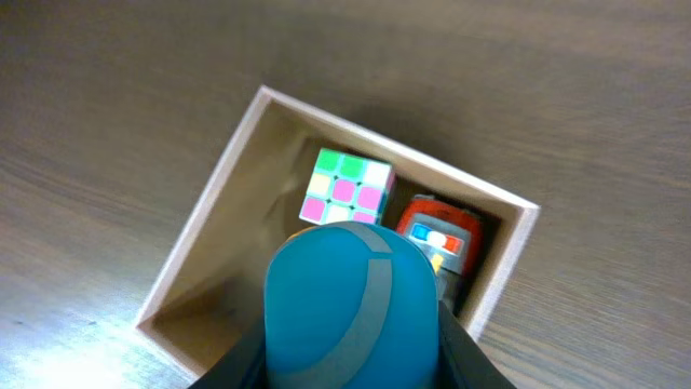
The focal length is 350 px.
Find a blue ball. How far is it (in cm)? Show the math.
Position in the image: (351, 319)
Edges: (265, 304), (436, 304)
Span in pixels = 436 − 265 = 171 px
Actual span ≈ 3.8 cm
Depth = focal length × actual span ÷ span in pixels = 350 × 3.8 ÷ 171 = 7.8 cm
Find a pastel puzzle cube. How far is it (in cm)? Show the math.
Position in the image: (351, 182)
Edges: (310, 181), (384, 203)
Span in pixels = √((384 − 310)² + (203 − 181)²) = 77 px
Actual span ≈ 6.0 cm
Depth = focal length × actual span ÷ span in pixels = 350 × 6.0 ÷ 77 = 27.3 cm
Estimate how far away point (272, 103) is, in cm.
25.2
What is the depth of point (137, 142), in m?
0.39
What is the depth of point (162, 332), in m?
0.24
